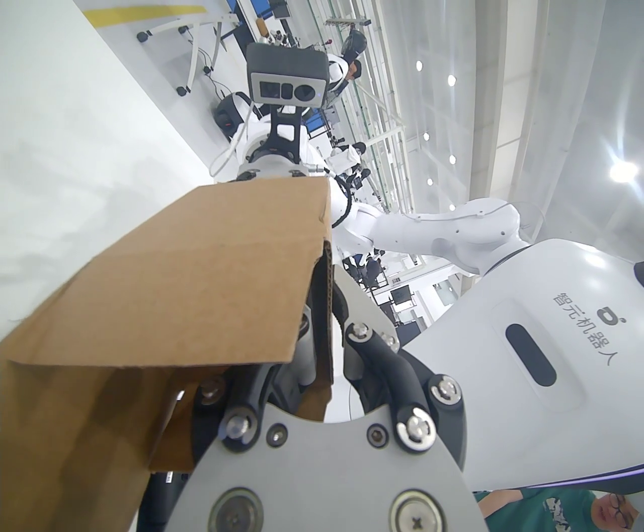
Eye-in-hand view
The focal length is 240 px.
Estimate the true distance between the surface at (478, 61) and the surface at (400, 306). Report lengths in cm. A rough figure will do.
511 centimeters

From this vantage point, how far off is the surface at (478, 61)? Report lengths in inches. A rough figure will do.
That's 156 inches.

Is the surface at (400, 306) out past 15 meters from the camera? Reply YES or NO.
NO

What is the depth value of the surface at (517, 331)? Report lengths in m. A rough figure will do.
Roughly 0.27 meters from the viewpoint.

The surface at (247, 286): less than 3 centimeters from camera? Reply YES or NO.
NO

